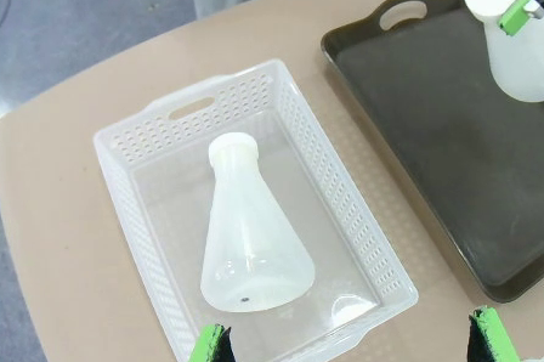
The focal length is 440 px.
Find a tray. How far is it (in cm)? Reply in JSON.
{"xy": [152, 154], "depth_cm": 46.4}
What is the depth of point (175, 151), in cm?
47.7
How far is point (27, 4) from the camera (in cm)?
156.7
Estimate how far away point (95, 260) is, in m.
0.430
